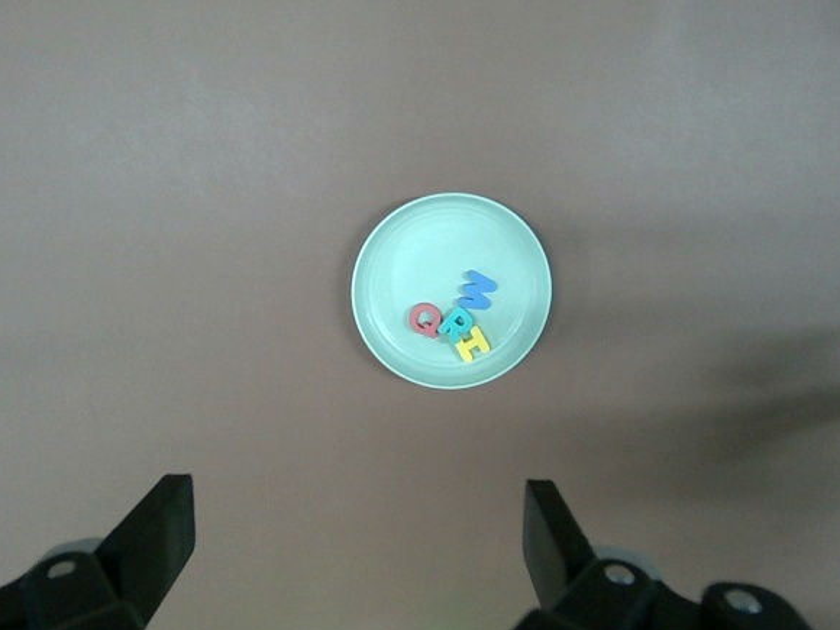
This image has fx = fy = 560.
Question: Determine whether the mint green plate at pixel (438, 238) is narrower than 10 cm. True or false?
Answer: False.

